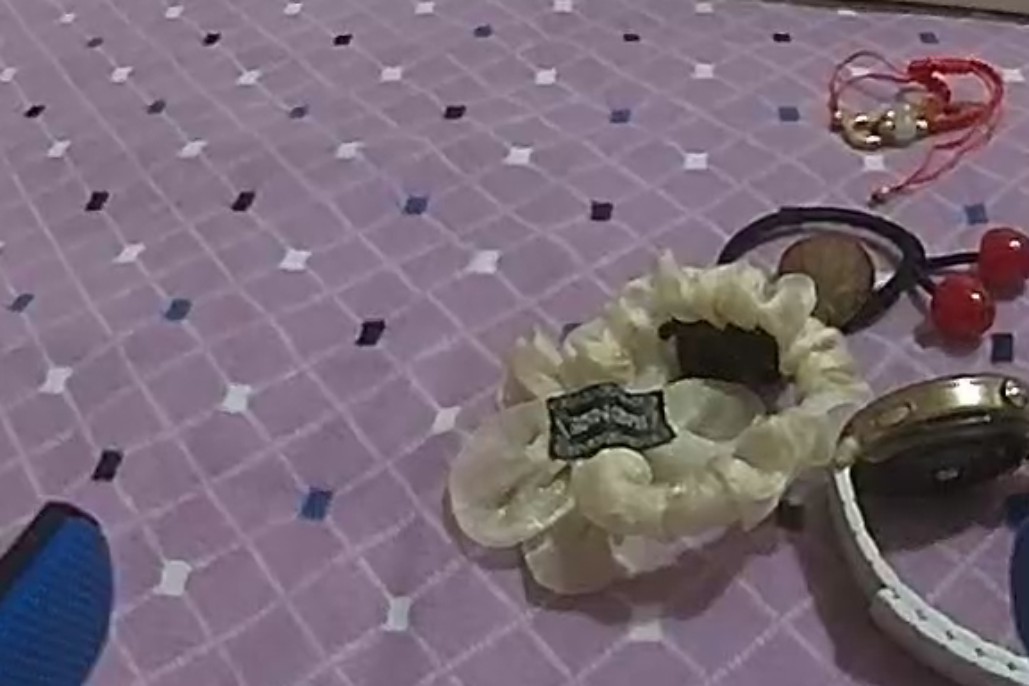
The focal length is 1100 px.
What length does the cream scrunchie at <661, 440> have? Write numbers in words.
Nine centimetres

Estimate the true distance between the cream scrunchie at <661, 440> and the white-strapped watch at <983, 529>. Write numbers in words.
Seven centimetres

